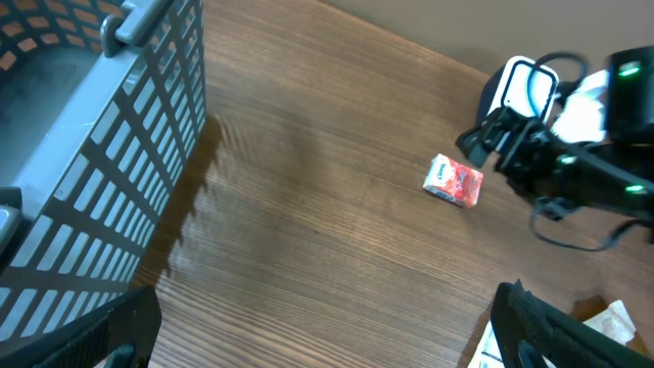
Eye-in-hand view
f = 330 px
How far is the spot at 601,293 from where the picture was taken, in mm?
approx. 482 millimeters
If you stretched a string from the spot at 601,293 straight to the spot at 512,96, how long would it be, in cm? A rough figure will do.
approx. 32 centimeters
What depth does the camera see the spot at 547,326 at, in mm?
approx. 72 millimeters
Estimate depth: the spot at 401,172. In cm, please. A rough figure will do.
approx. 49 centimeters
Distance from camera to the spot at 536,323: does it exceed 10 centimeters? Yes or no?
no
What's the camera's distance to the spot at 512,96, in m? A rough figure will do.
approx. 0.49 meters
